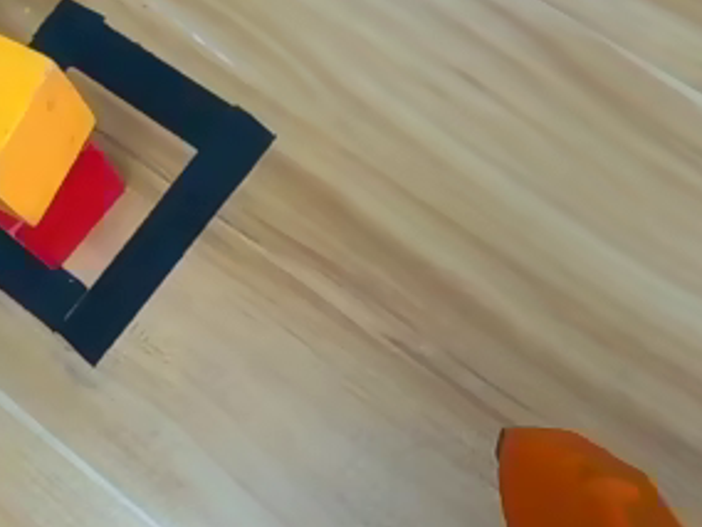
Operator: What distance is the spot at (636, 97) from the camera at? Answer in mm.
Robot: around 343 mm
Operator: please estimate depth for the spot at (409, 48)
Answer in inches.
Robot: around 13.9 in
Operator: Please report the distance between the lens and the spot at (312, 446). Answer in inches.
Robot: around 12.5 in
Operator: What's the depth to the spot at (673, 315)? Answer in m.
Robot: around 0.322 m
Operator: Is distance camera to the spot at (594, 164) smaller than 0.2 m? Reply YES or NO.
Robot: NO
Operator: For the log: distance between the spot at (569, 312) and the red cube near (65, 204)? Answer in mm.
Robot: around 166 mm
